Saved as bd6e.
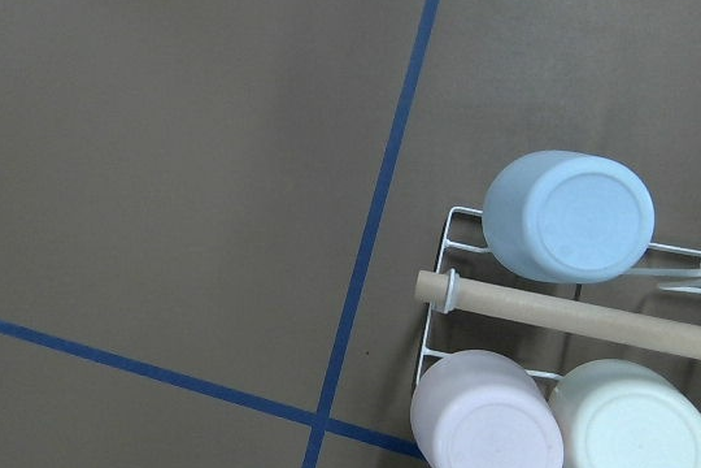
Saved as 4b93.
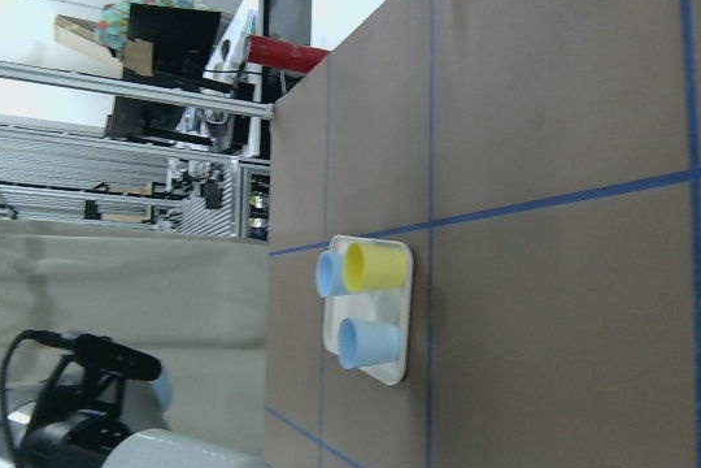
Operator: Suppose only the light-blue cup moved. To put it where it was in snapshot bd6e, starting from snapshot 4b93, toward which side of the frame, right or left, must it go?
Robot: right
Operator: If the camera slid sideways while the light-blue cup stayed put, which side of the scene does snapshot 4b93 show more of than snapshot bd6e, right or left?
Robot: right
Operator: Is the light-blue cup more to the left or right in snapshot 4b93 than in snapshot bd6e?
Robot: left
